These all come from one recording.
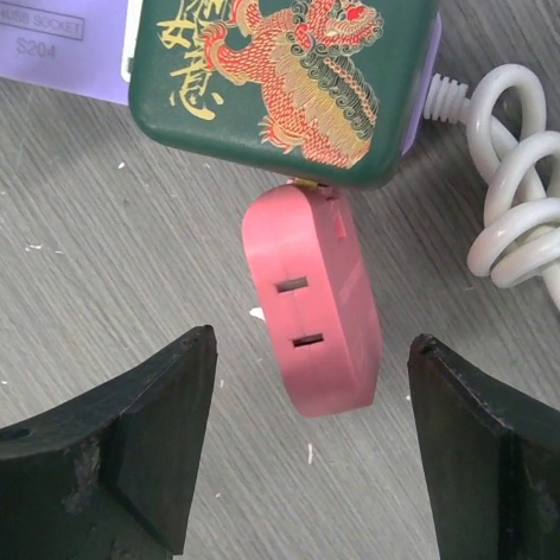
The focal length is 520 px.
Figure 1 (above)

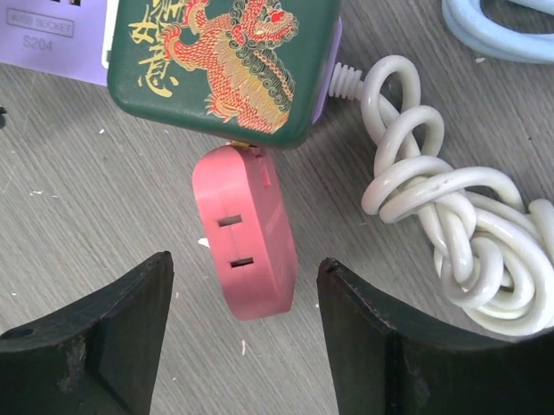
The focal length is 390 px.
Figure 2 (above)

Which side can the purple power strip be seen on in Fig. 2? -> left
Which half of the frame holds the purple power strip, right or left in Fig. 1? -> left
